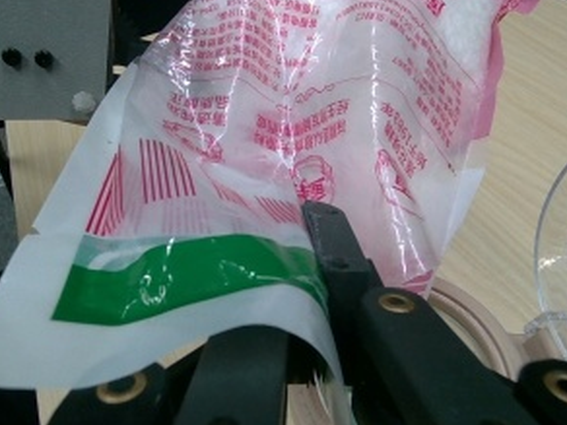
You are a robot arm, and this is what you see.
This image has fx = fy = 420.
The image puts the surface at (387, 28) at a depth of 13 centimetres.
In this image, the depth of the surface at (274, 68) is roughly 13 centimetres.
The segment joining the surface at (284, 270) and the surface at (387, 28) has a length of 9 centimetres.
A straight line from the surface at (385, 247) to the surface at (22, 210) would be 32 centimetres long.
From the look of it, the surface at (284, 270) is 8 centimetres from the camera.
